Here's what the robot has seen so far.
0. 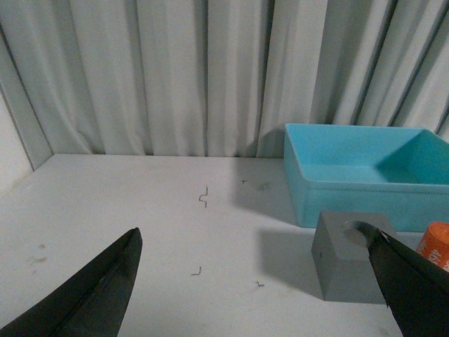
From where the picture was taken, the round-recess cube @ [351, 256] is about 32 cm away.
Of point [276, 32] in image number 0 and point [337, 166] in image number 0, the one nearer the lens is point [276, 32] in image number 0.
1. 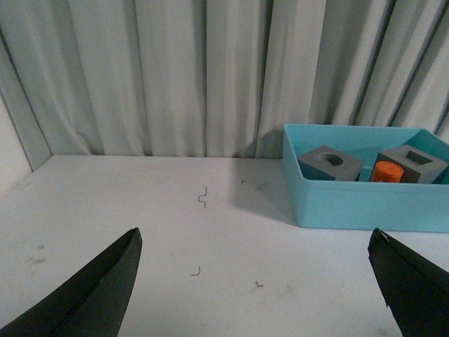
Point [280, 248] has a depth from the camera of 45 cm.
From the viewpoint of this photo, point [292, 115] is 62 cm away.
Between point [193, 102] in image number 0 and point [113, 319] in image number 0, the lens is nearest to point [113, 319] in image number 0.
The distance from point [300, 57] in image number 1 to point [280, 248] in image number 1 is 36 cm.
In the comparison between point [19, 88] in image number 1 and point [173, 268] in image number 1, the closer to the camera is point [173, 268] in image number 1.
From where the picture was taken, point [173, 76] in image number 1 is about 57 cm away.
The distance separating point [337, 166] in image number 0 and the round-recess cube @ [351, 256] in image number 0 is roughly 37 cm.
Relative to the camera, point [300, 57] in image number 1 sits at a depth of 54 cm.
